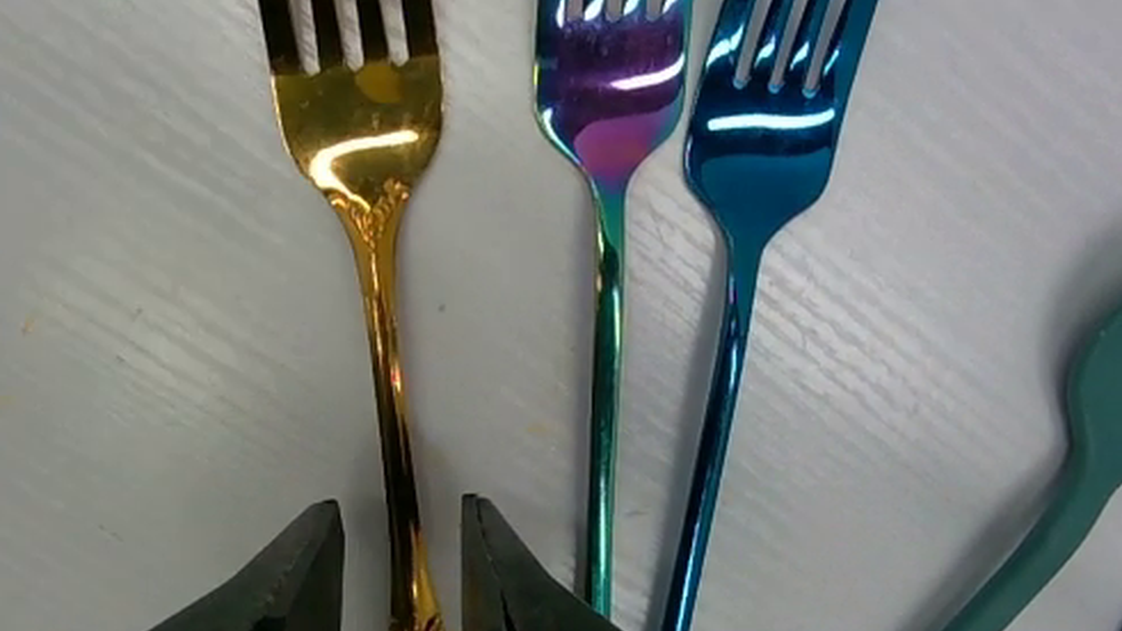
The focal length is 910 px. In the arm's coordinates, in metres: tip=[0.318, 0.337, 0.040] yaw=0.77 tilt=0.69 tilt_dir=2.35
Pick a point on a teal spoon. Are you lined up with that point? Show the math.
Teal spoon: at (1116, 371)
Spot straight below the gripper: (401, 508)
Offset right in the image ~ 0.116 m
Offset up in the image ~ 0.023 m
Image right, in the arm's axes = (cos(yaw), sin(yaw)) = (cos(0.77), sin(0.77)) = (0.718, 0.696)
Image up, in the arm's axes = (-sin(yaw), cos(yaw)) = (-0.696, 0.718)
Move = offset right * image right + offset up * image up = 0.116 * (0.718, 0.696) + 0.023 * (-0.696, 0.718) = (0.067, 0.097) m
New position = tip + move = (0.318, 0.337) + (0.067, 0.097) = (0.385, 0.434) m
Length of the move = sqrt(0.067**2 + 0.097**2) = 0.118 m
Lined up (within 0.02 m)? 0.118 >= 0.02, so no
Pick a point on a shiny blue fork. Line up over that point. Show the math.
Shiny blue fork: at (764, 126)
Spot straight below the gripper: (401, 508)
Offset right in the image ~ 0.058 m
Offset up in the image ~ 0.062 m
Image right, in the arm's axes = (cos(yaw), sin(yaw)) = (cos(0.77), sin(0.77)) = (0.718, 0.696)
Image up, in the arm's axes = (-sin(yaw), cos(yaw)) = (-0.696, 0.718)
Move = offset right * image right + offset up * image up = 0.058 * (0.718, 0.696) + 0.062 * (-0.696, 0.718) = (-0.002, 0.085) m
New position = tip + move = (0.318, 0.337) + (-0.002, 0.085) = (0.316, 0.422) m
Length of the move = sqrt((-0.002)**2 + 0.085**2) = 0.085 m
Already lined up (within 0.02 m)? 0.085 >= 0.02, so no
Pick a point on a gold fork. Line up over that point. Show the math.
Gold fork: at (359, 126)
Spot straight below the gripper: (401, 508)
Offset right in the image ~ -0.005 m
Offset up in the image ~ 0.064 m
Image right, in the arm's axes = (cos(yaw), sin(yaw)) = (cos(0.77), sin(0.77)) = (0.718, 0.696)
Image up, in the arm's axes = (-sin(yaw), cos(yaw)) = (-0.696, 0.718)
Move = offset right * image right + offset up * image up = -0.005 * (0.718, 0.696) + 0.064 * (-0.696, 0.718) = (-0.048, 0.042) m
New position = tip + move = (0.318, 0.337) + (-0.048, 0.042) = (0.270, 0.379) m
Length of the move = sqrt((-0.048)**2 + 0.042**2) = 0.064 m
Already lined up (within 0.02 m)? 0.064 >= 0.02, so no
